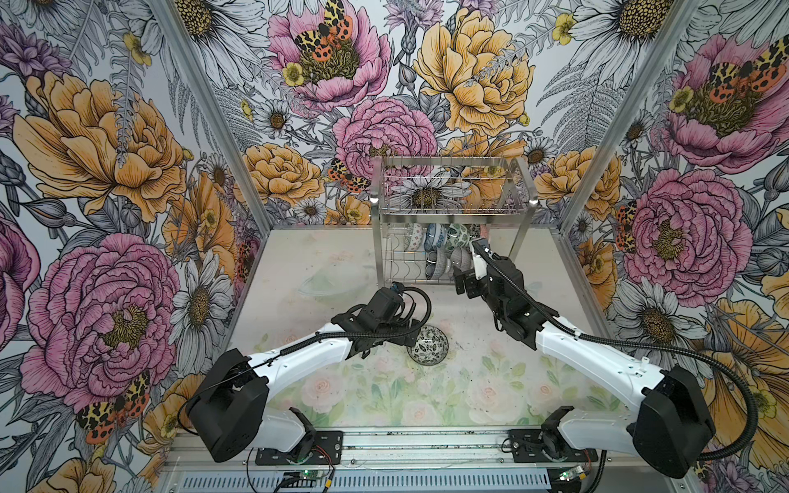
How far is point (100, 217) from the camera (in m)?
0.577
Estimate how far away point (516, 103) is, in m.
0.913
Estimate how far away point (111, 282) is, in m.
0.598
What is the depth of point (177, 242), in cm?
77.4
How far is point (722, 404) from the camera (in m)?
0.669
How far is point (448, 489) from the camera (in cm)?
70.9
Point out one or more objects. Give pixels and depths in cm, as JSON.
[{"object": "blue rose pattern bowl", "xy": [430, 231], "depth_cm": 114.0}, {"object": "green leaf pattern bowl", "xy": [459, 236], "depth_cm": 104.5}, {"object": "dark blue floral bowl", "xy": [430, 256], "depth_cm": 106.1}, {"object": "pale green geometric bowl", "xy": [414, 229], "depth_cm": 103.9}, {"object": "green circuit board", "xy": [305, 474], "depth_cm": 71.5}, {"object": "white slotted cable duct", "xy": [186, 482], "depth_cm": 71.0}]
